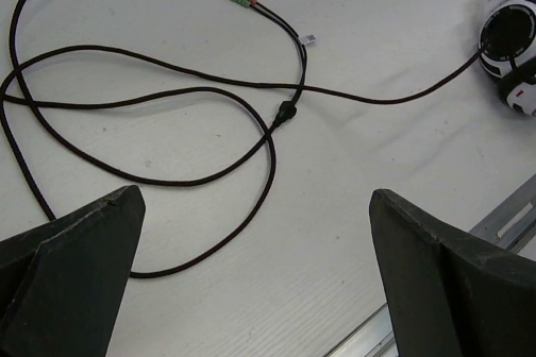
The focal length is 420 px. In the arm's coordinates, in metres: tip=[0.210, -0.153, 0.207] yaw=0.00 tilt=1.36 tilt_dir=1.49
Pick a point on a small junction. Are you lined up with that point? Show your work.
Small junction: pixel (286, 113)
Where the gripper would land if lowered straight down: (174, 280)
Error right in the picture ≈ 0.087 m
Error up in the picture ≈ 0.156 m
Picture right, in the arm's axes = (cos(yaw), sin(yaw)) = (cos(0.00), sin(0.00)) = (1.000, 0.000)
Picture up, in the arm's axes = (-sin(yaw), cos(yaw)) = (0.000, 1.000)
Move = error right × picture right + error up × picture up = 0.087 × (1.000, 0.000) + 0.156 × (0.000, 1.000) = (0.087, 0.156) m
Target = tip + move = (0.210, -0.153) + (0.087, 0.156) = (0.297, 0.003) m
Distance to move = √(0.087² + 0.156²) = 0.179 m
Lined up (within 0.02 m)? 0.179 ≥ 0.02, so no
